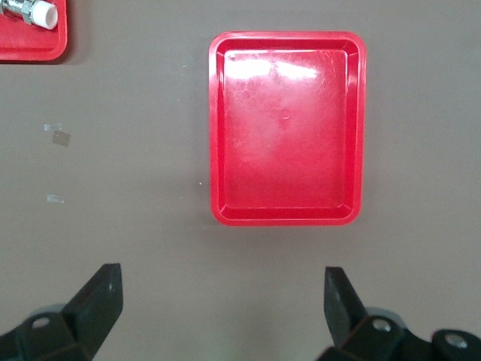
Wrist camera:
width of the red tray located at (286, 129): 27 cm
